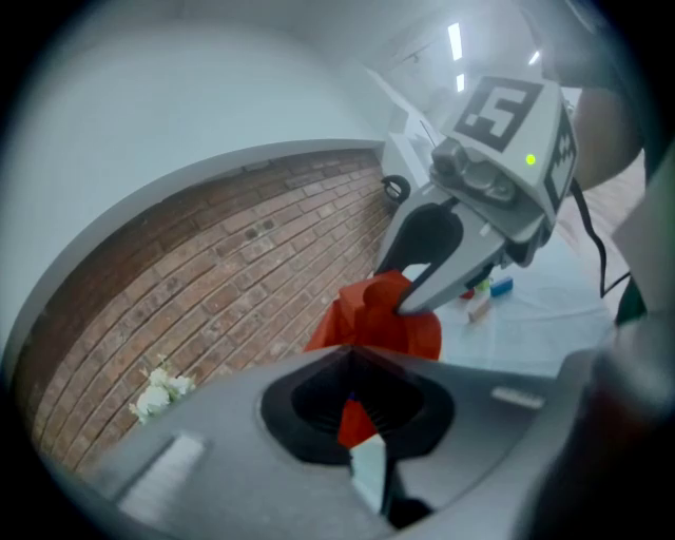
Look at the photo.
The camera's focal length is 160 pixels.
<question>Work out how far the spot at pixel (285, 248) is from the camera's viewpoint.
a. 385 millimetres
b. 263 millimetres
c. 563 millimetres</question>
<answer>c</answer>
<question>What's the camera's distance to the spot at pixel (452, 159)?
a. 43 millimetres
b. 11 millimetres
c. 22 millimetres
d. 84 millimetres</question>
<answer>d</answer>
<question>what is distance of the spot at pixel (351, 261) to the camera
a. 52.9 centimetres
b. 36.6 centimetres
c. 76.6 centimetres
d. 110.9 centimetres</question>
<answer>c</answer>
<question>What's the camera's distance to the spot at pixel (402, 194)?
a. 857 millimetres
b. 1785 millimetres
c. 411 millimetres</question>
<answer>a</answer>
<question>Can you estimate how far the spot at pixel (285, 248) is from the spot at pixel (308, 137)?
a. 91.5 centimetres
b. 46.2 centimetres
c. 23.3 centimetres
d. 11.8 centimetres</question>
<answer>b</answer>
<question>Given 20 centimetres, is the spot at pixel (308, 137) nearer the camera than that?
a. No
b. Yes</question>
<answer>a</answer>
